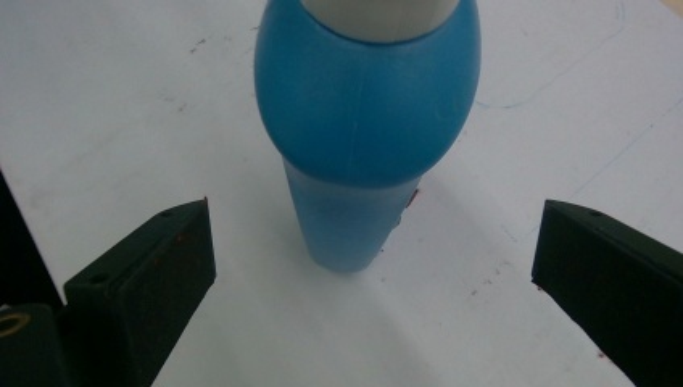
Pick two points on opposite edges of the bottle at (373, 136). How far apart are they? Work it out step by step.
Physical size ≈ 4.2 cm
Endpoints: (269, 136), (456, 136)
Apparent size = 456 − 269 = 187 px
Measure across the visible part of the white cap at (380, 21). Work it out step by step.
Physical size ≈ 2.3 cm
Endpoints: (319, 21), (443, 21)
Apparent size = 443 − 319 = 124 px
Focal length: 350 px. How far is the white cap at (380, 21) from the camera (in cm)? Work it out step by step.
Depth = focal length × physical size / apparent size = 350 × 2.3 / 124 = 6.5 cm
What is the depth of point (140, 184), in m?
0.237
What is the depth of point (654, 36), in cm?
28.8
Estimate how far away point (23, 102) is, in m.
0.254
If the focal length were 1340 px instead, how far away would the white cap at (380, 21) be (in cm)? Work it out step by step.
Depth = focal length × physical size / apparent size = 1340 × 2.3 / 124 = 24.9 cm
